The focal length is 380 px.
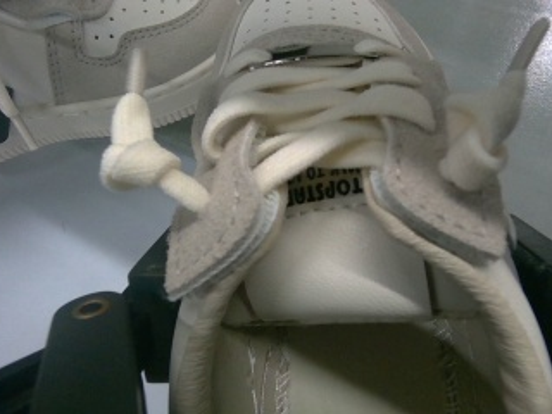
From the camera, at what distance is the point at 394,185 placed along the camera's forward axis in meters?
0.061

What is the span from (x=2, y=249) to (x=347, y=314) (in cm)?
19.1

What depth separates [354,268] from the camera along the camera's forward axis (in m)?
0.063

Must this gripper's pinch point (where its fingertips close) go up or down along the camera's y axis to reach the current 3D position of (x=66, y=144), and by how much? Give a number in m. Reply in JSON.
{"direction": "up", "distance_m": 0.043}

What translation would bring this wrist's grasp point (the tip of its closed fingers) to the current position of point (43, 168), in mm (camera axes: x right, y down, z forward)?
(-143, -29, 100)

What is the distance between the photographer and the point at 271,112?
69 mm

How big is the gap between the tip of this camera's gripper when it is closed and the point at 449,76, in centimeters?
13.4

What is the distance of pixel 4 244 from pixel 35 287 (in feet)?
0.106

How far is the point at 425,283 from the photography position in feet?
0.202

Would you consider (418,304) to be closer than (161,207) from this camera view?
Yes

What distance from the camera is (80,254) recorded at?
18.2cm

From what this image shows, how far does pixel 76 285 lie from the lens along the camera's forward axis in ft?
0.572

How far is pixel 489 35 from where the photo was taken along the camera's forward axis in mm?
200

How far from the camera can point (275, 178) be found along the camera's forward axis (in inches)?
2.56

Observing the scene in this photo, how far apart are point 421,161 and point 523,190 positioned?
0.412 ft

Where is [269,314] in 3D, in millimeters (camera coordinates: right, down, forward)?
(-1, 19, 67)

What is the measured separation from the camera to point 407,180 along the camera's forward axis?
0.061 m

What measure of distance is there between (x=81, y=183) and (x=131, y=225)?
0.041 meters

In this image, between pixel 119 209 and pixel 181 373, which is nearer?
pixel 181 373

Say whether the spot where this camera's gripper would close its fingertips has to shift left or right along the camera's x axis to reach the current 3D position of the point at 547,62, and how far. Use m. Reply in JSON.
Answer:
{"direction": "right", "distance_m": 0.125}

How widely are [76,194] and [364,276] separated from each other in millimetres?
179

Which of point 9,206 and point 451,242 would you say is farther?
point 9,206

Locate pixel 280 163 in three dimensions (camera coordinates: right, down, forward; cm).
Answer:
(0.1, -0.8, 6.6)

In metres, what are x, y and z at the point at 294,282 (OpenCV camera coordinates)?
(0.003, 0.013, 0.065)

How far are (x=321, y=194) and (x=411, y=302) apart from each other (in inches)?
0.96

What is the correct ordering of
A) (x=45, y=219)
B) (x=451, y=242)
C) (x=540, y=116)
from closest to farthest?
1. (x=451, y=242)
2. (x=540, y=116)
3. (x=45, y=219)

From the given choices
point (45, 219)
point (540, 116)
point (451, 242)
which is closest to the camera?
point (451, 242)
